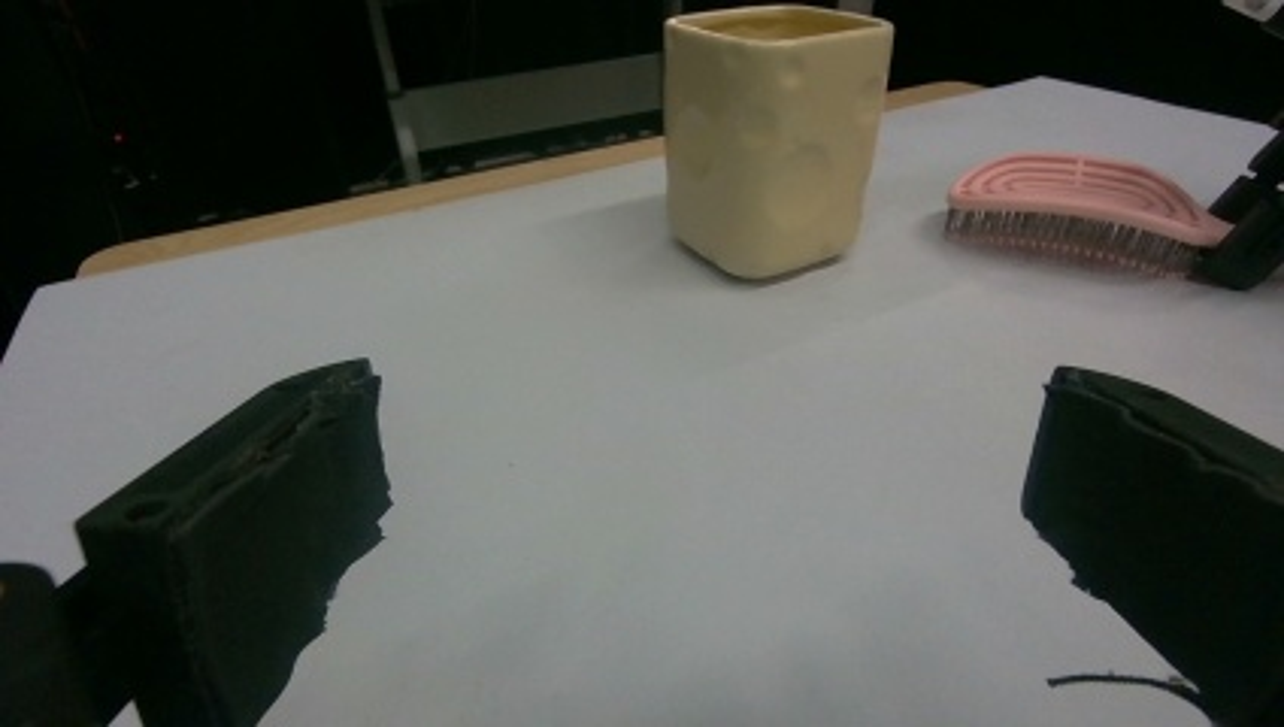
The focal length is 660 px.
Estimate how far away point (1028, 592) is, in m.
0.18
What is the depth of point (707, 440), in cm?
23.8
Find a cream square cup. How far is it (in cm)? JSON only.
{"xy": [776, 68], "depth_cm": 26.2}
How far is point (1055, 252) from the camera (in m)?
0.35
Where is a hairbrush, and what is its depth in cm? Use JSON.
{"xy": [1085, 210], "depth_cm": 32.4}
